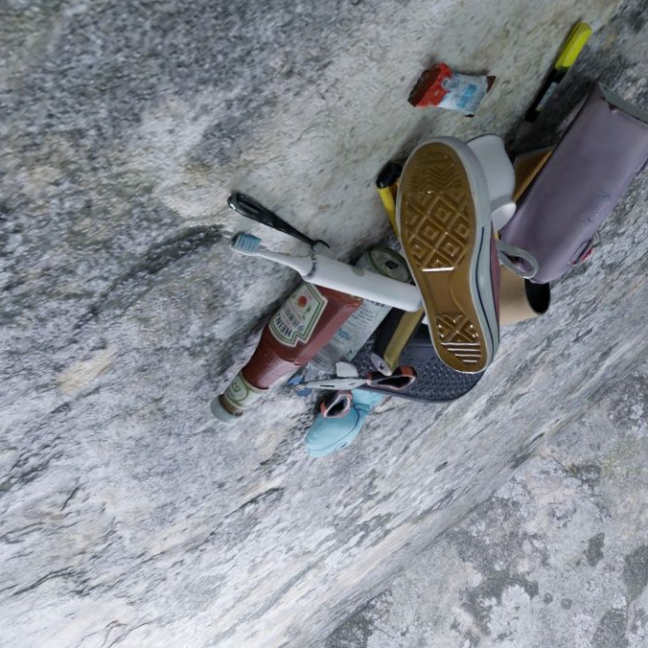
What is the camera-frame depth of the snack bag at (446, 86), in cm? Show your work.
Edge pixels: (416, 81), (483, 98)
Physical size parallel to the image plane ≈ 5.9 cm
Size in pixels = √((483 - 416)² + (98 - 81)²) = 69 px
Focal length ≈ 880 px
Distance from the camera = focal length · physical size / size in pixels = 880 · 5.9 / 69 = 75.2 cm
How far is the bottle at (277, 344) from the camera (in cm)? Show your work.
Edge pixels: (335, 291), (218, 419)
Physical size parallel to the image plane ≈ 17.5 cm
Size in pixels = √((335 - 218)² + (419 - 291)²) = 173 px
Distance from the camera = focal length · physical size / size in pixels = 880 · 17.5 / 173 = 89.0 cm
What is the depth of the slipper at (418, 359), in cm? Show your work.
Edge pixels: (360, 372), (483, 372)
Physical size parallel to the image plane ≈ 15.8 cm
Size in pixels = 483 - 360 = 123 px
Distance from the camera = focal length · physical size / size in pixels = 880 · 15.8 / 123 = 113.0 cm
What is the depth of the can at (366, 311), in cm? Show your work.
Edge pixels: (396, 252), (315, 370)
Physical size parallel to the image plane ≈ 15.1 cm
Size in pixels = √((396 - 315)² + (370 - 252)²) = 143 px
Distance from the camera = focal length · physical size / size in pixels = 880 · 15.1 / 143 = 92.9 cm
